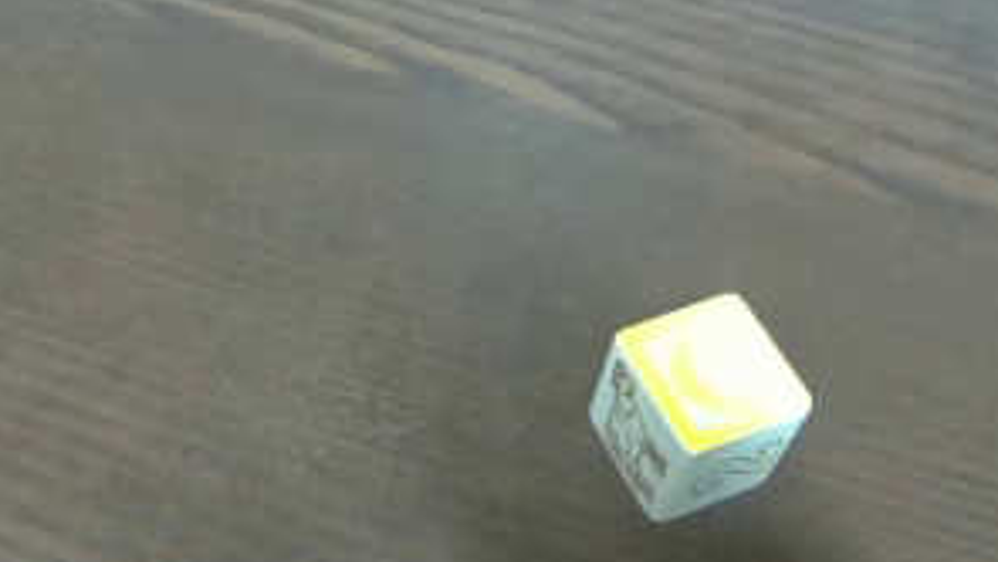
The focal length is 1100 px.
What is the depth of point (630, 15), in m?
0.32
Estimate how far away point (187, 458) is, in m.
0.23
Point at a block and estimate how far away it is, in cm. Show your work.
Position in the image: (701, 401)
Endpoints: (607, 448), (785, 359)
Size in pixels = √((785 - 607)² + (448 - 359)²) = 199 px
Physical size ≈ 4.0 cm
Depth = focal length · physical size / size in pixels = 1100 · 4.0 / 199 = 22.1 cm
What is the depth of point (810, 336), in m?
0.26
